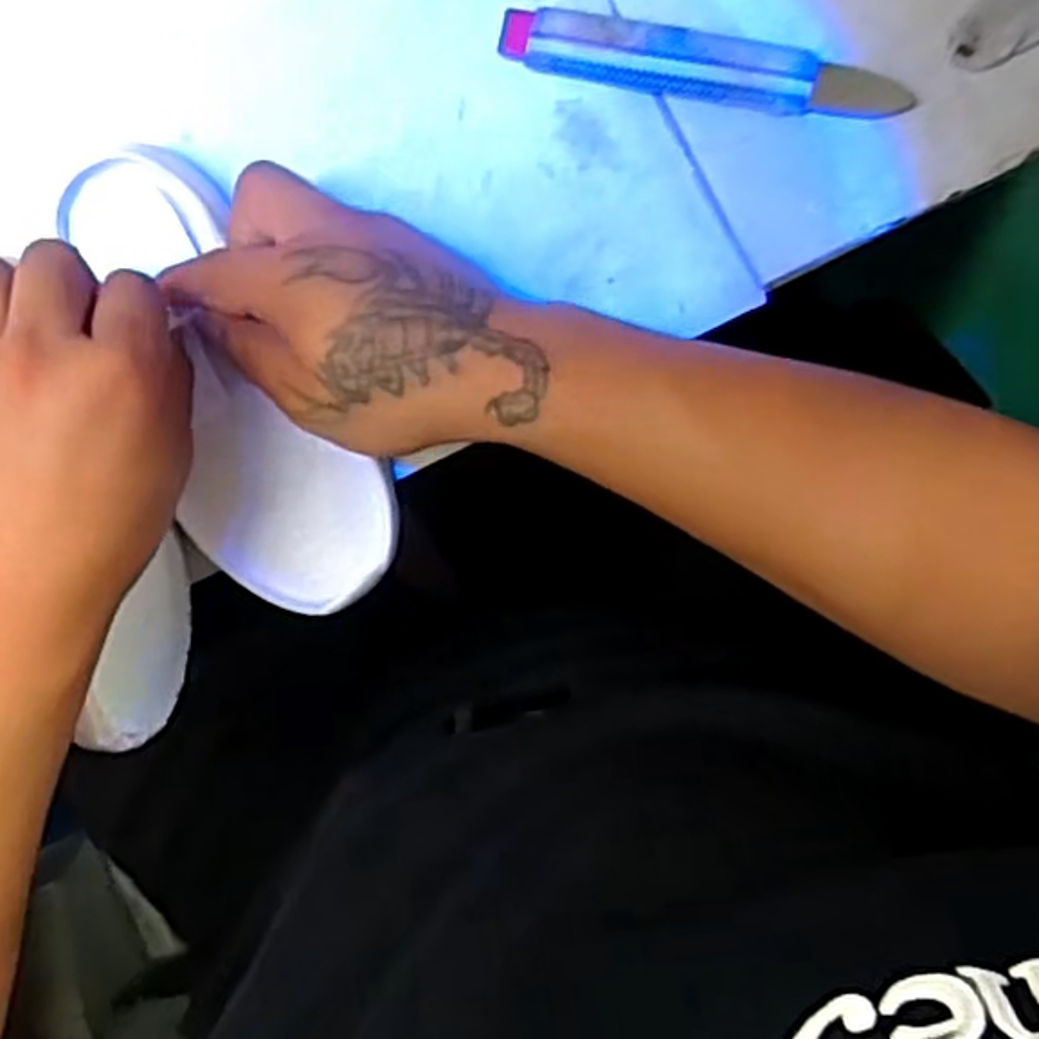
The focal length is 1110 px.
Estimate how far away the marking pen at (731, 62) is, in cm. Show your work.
Edges: (500, 31), (916, 104)
True size parallel to the image plane ≈ 17.3 cm
Size in the image = √((916 − 500)² + (104 − 31)²) = 422 px
Depth = focal length × true size ÷ size in the image = 1110 × 17.3 ÷ 422 = 45.5 cm
